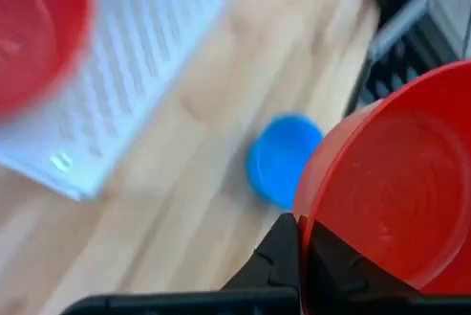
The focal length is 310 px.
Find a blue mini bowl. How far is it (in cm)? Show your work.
Position in the image: (281, 151)
Edge pixels: (263, 196), (298, 115)
Size in the image = sqrt((298 - 263)^2 + (196 - 115)^2) = 88 px
Real size: about 11.4 cm
Depth = focal length * real size / size in the image = 310 * 11.4 / 88 = 40.2 cm
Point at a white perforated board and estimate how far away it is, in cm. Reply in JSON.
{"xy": [64, 143], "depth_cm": 16.7}
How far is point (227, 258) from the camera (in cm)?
36.5
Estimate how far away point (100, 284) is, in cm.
28.6
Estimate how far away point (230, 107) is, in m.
0.39
